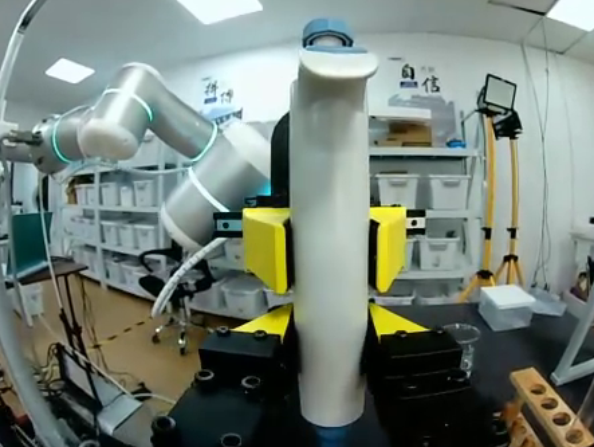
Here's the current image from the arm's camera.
How far does the spot at column 486, row 261 lie from the point of view of this shot?
=> 1.53 m
Which is closest to the camera between the spot at column 132, row 269 and the spot at column 523, row 340?
=> the spot at column 523, row 340
Which one is deeper in the image, the spot at column 508, row 85 or the spot at column 124, row 196?
=> the spot at column 124, row 196
Say how far the spot at column 571, row 228 is from the spot at column 508, row 85.
=> 1.67 m
What distance separates the spot at column 571, row 228 from the camera?
=> 1.75 m
how far apart the spot at column 124, row 196 and the spot at column 486, row 261
=> 3.23 m
Estimate depth: the spot at column 212, row 67.
=> 2.68 m
